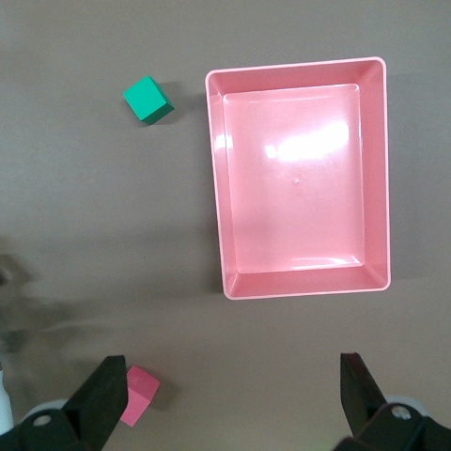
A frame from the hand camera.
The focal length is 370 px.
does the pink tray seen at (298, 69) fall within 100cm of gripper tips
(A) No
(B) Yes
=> (B) Yes
